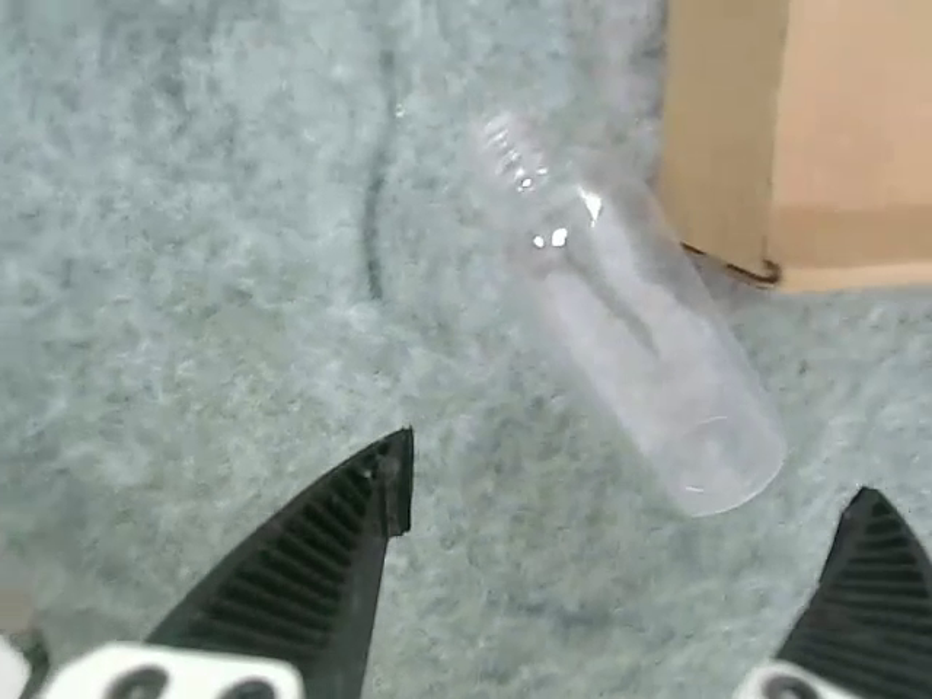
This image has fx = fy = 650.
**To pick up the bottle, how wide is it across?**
Around 46 millimeters.

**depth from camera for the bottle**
Around 186 millimeters.

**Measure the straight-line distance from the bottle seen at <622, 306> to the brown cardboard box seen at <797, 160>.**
Around 62 millimeters.

